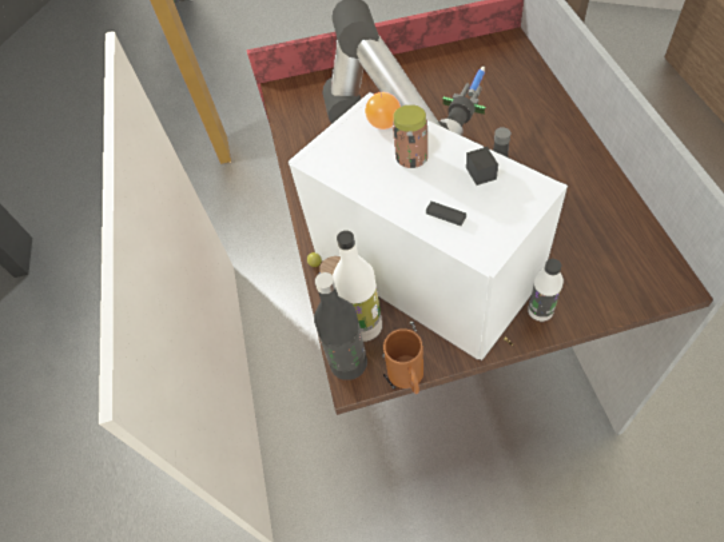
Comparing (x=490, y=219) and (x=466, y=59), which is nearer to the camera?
(x=490, y=219)

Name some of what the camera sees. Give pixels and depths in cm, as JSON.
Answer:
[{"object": "mug", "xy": [404, 351], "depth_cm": 115.1}, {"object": "block", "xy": [481, 166], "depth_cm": 99.1}, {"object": "bottle", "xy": [545, 291], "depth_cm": 109.2}]

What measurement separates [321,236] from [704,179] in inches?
31.08

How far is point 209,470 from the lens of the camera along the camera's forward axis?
1.33 m

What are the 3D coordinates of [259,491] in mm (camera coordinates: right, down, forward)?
(-308, 670, 1776)

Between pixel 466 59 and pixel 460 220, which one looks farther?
pixel 466 59

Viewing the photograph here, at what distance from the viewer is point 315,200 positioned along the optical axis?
1134 millimetres

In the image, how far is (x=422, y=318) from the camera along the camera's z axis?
118.6 cm

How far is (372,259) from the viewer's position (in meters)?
1.15

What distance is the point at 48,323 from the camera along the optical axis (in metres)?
2.33

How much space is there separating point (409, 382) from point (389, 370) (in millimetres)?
47

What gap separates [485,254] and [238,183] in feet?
6.33

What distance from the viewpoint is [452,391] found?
6.497 feet

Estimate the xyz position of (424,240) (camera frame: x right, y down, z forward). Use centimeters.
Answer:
(10.4, -5.0, 96.2)

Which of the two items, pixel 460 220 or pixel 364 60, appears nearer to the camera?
pixel 460 220

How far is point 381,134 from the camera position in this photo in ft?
3.67

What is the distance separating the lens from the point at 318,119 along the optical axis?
1611mm

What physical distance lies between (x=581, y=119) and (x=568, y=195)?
0.920 ft
